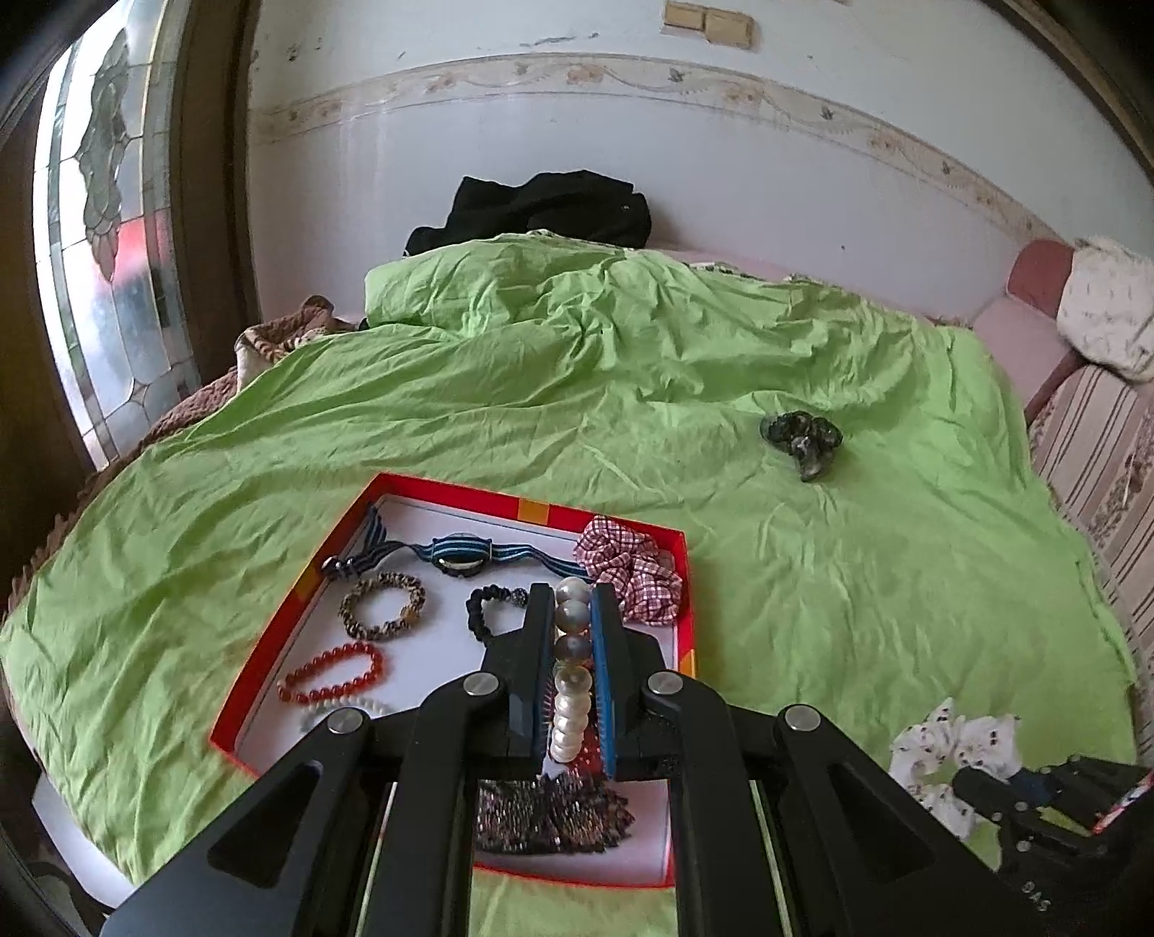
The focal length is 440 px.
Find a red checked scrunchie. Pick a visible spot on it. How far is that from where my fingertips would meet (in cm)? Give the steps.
Where the fingertips would meet: at (572, 597), depth ≈ 13.1 cm
Red checked scrunchie: at (631, 569), depth ≈ 31.6 cm
Ahead = object depth - fingertip depth = 31.6 - 13.1 = 18.5 cm
Right of the fingertips ≈ 4.2 cm
Down from the fingertips ≈ 2.9 cm
Distance = sqrt(ahead^2 + right^2 + down^2) = sqrt(18.5^2 + 4.2^2 + 2.9^2) = 19.2 cm
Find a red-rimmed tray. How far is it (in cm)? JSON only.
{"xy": [303, 584], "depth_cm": 26.5}
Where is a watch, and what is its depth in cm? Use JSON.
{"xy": [457, 555], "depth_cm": 32.4}
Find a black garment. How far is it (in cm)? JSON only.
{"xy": [534, 210], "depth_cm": 62.5}
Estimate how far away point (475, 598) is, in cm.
29.4
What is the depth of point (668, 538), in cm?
35.7
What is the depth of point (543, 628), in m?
0.101
